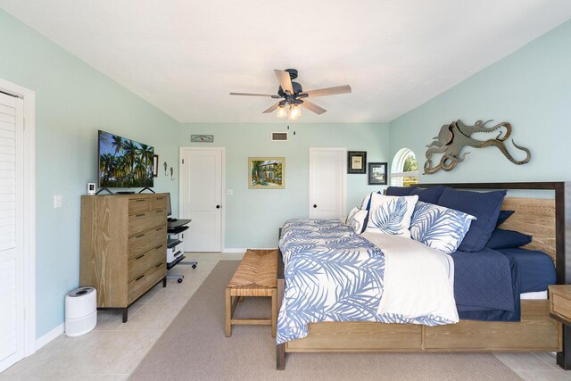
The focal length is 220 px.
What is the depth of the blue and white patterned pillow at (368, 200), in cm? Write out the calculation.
Edges: (378, 190), (361, 209)
Physical size ≈ 32.9 cm
Size in the image = √((378 - 361)² + (209 - 190)²) = 25 px
Distance from the camera = focal length · physical size / size in the image = 220 · 32.9 / 25 = 289.5 cm
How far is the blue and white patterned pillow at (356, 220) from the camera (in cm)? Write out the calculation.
Edges: (363, 209), (356, 233)
Physical size ≈ 30.0 cm
Size in the image = √((363 - 356)² + (233 - 209)²) = 25 px
Distance from the camera = focal length · physical size / size in the image = 220 · 30.0 / 25 = 264.0 cm
